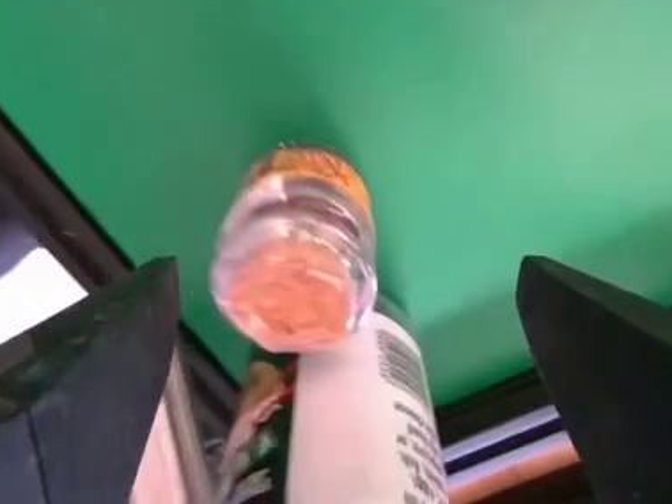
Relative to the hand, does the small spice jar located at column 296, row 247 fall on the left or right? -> Left.
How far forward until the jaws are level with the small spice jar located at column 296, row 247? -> 1 inch.
